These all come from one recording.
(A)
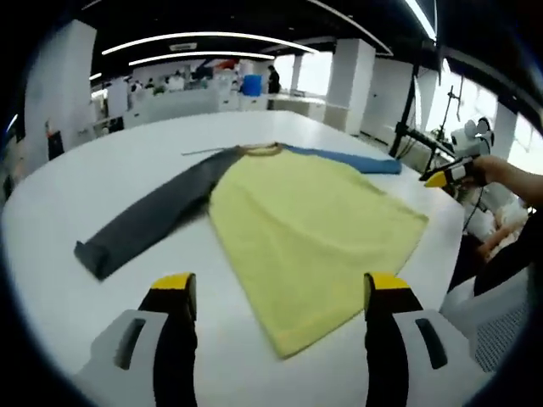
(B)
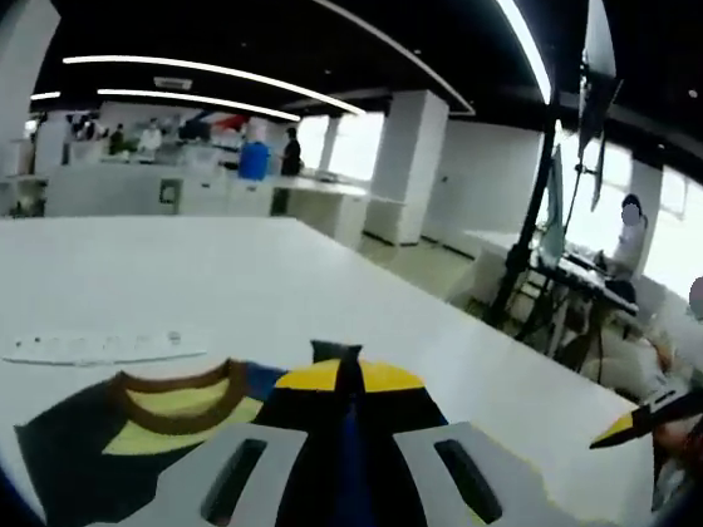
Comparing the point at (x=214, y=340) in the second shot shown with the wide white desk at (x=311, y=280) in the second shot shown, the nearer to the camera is the point at (x=214, y=340) in the second shot shown.
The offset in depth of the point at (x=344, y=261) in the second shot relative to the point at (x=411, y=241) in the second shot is -3.808 metres.
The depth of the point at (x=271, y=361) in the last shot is 0.270 metres.
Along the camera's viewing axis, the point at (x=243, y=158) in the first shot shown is 0.417 metres out.
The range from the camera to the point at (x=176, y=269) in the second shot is 0.399 metres.
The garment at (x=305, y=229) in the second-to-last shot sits 0.251 metres from the camera.
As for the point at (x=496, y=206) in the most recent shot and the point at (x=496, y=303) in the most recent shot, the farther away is the point at (x=496, y=206) in the most recent shot.
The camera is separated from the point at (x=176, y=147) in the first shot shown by 0.462 metres.
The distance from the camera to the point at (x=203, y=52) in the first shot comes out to 4.097 metres.
